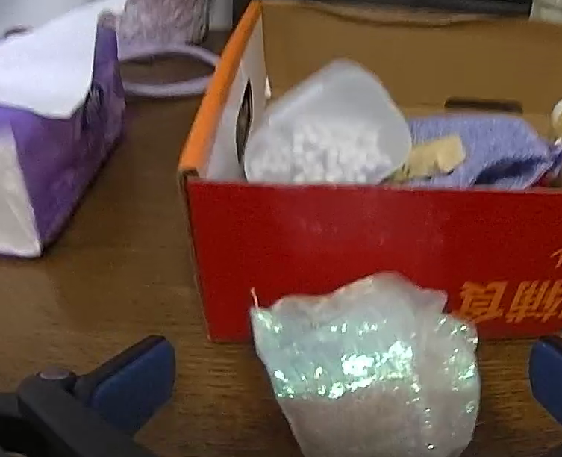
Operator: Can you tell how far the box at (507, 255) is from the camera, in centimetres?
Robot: ~17 cm
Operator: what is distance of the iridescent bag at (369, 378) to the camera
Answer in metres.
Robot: ~0.12 m
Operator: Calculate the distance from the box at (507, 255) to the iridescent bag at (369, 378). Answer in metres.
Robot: ~0.07 m
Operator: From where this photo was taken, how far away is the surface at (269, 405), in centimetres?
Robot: ~18 cm
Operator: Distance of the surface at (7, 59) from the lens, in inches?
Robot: ~10 in
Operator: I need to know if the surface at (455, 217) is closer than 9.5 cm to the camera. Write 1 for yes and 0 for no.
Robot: 0
